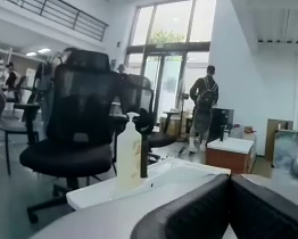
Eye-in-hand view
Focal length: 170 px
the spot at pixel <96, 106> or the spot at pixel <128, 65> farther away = the spot at pixel <128, 65>
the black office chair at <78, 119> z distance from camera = 1.4 m
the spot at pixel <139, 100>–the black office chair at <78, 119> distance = 1.0 m
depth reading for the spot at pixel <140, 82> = 2.3 m
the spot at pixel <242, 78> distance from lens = 3.7 m
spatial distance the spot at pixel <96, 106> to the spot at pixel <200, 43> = 4.2 m
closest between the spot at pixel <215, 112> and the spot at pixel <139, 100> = the spot at pixel <139, 100>
